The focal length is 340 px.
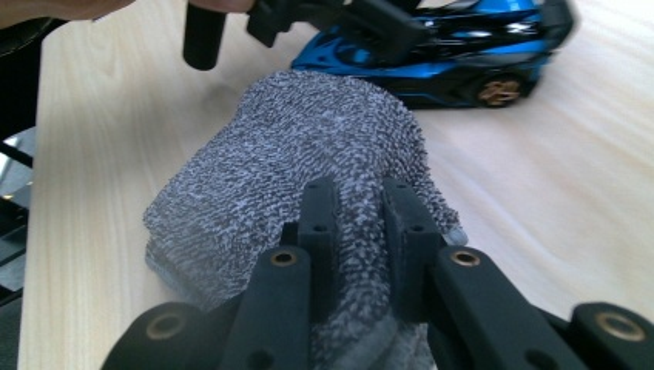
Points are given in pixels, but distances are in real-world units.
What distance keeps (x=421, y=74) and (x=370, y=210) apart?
0.115 meters

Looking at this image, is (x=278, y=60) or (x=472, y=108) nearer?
(x=472, y=108)

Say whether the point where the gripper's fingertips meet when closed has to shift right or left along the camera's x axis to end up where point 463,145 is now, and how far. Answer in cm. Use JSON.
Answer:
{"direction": "right", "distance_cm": 6.1}

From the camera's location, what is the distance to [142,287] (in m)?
0.169

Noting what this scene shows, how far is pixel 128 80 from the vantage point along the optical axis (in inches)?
11.25

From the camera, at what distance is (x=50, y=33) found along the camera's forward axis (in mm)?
394

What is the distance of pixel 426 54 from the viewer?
17.3 cm

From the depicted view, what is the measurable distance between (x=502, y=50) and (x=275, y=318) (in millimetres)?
169

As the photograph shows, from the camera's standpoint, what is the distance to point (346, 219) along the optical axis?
84mm

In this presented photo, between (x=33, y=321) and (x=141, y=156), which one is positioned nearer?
(x=33, y=321)

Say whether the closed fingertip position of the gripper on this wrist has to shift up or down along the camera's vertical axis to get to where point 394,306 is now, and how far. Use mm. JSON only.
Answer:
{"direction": "down", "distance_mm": 21}

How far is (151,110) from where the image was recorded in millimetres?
253

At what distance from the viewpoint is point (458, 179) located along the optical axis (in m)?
0.161

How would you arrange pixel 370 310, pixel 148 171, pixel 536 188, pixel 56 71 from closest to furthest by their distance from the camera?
pixel 370 310 < pixel 536 188 < pixel 148 171 < pixel 56 71

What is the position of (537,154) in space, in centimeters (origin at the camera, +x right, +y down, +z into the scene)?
(10.0, -1.4, 15.8)

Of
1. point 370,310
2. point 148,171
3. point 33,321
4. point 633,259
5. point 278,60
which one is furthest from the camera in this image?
point 278,60

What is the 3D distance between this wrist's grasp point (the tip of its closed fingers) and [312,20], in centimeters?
9.2

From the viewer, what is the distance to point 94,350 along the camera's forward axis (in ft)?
0.513

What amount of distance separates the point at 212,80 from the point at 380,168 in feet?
0.679

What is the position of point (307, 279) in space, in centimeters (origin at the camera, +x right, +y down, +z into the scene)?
(-0.3, 1.8, 6.2)

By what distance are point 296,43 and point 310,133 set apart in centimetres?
18.2

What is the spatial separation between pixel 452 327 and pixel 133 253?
0.177m

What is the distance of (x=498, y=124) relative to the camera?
0.172 m

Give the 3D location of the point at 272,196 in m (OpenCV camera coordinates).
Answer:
(-0.015, 0.003, 0.095)

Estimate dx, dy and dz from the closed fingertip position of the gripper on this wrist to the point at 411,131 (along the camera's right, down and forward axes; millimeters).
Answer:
(20, -24, 1)

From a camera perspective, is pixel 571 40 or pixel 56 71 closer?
pixel 571 40

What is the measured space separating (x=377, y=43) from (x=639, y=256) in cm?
13.9
